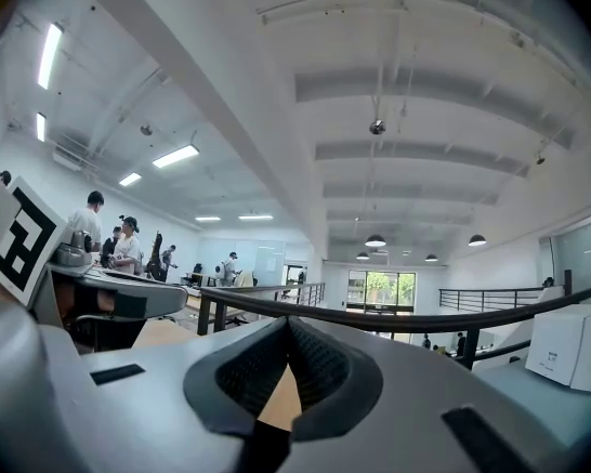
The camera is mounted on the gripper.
How far does the camera sit from the spot at pixel (312, 122)?

~2.59 m

What's the distance between the spot at pixel (401, 215) and the spot at pixel (338, 131)?

~3.82 m

What's the camera depth reading for the spot at pixel (386, 152)?

~2.92 m

Can you measure the spot at pixel (201, 313) to the spot at pixel (312, 122)?

~3.18 m

